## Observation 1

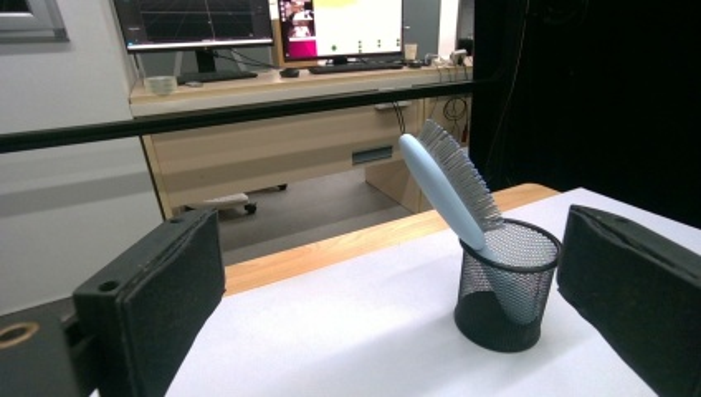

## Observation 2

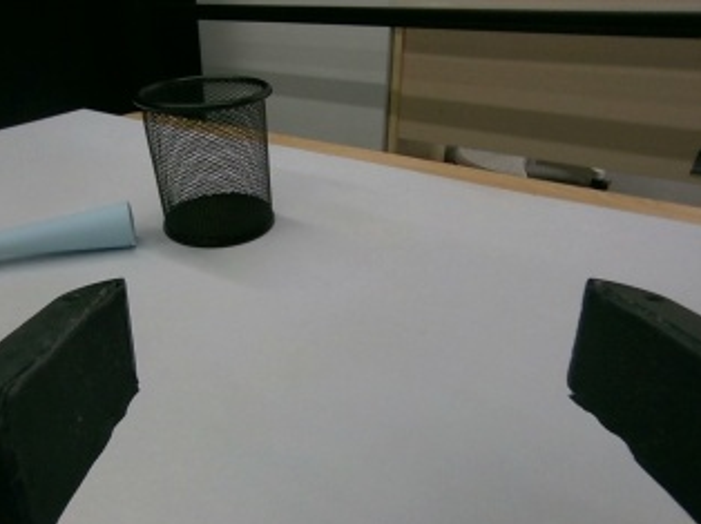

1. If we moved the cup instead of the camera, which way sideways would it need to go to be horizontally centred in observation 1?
Left.
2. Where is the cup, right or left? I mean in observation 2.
Left.
